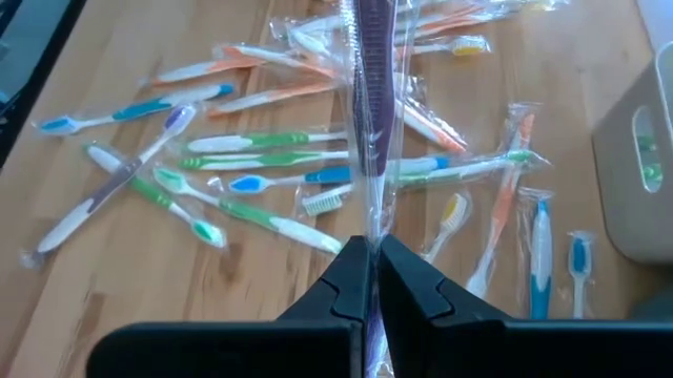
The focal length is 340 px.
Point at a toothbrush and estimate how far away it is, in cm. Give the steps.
Location: (61, 126)
Edges: (40, 130), (232, 89)
Size in pixels = sqrt((232 - 40)^2 + (130 - 89)^2) = 196 px
Physical size: about 19.7 cm
Distance = focal length * physical size / size in pixels = 340 * 19.7 / 196 = 34.2 cm
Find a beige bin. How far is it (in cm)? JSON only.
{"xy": [632, 134], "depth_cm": 23.0}
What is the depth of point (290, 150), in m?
0.299
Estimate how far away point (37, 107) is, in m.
0.348
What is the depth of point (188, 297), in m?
0.265
